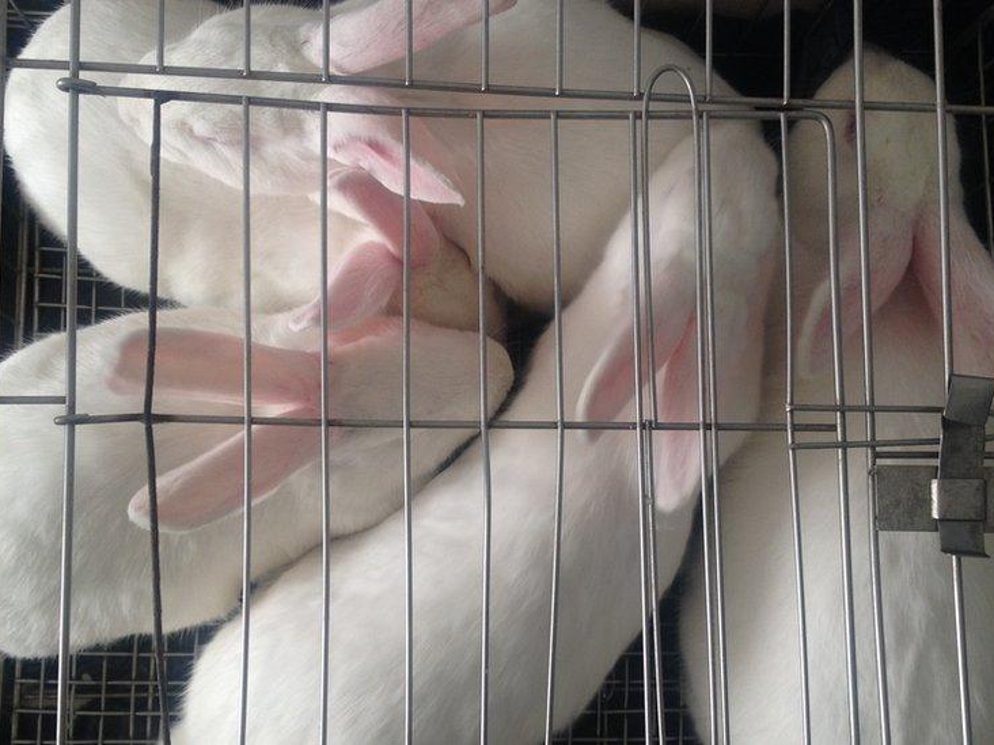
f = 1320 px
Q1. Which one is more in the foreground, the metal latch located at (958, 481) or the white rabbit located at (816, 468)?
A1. It looks like the metal latch is nearer.

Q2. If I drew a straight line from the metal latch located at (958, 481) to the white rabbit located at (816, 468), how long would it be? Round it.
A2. Straight line: 21 cm.

